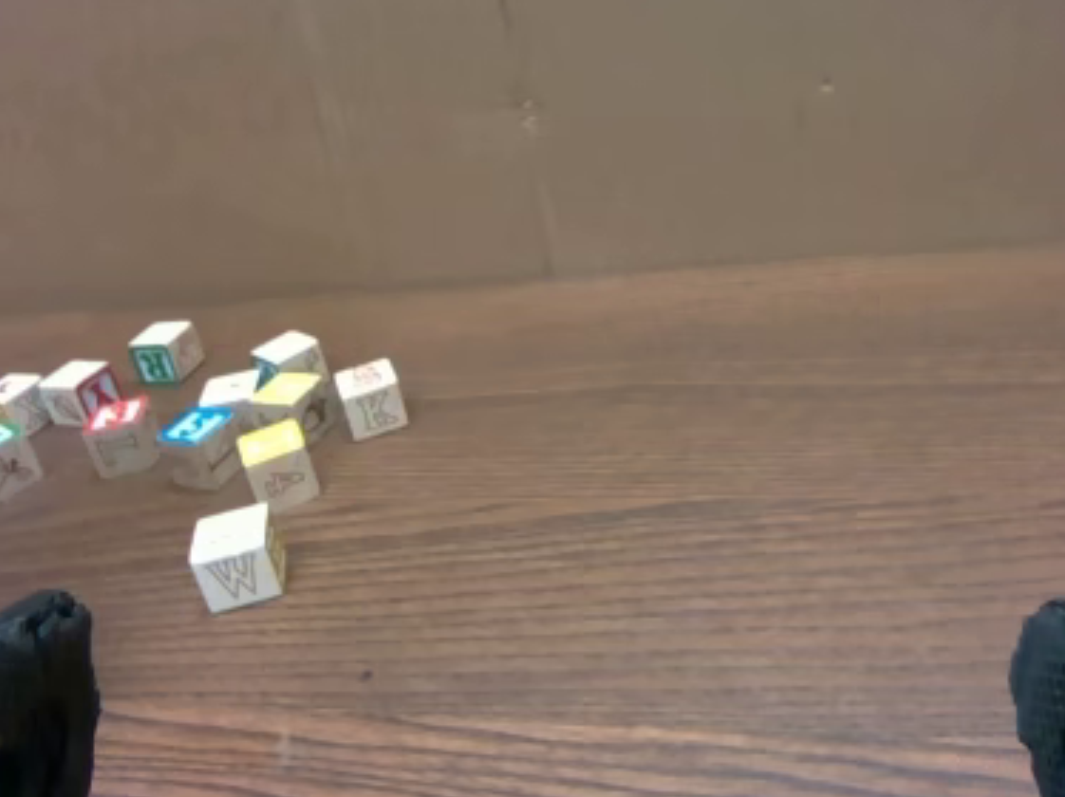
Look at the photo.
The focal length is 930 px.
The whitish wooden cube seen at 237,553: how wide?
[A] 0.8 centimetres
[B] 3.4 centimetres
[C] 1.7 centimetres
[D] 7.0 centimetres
[B]
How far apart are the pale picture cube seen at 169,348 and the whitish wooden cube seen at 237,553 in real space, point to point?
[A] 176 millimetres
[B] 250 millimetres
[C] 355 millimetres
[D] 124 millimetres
[B]
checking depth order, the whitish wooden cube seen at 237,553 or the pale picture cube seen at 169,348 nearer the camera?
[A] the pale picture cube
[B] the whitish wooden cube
[B]
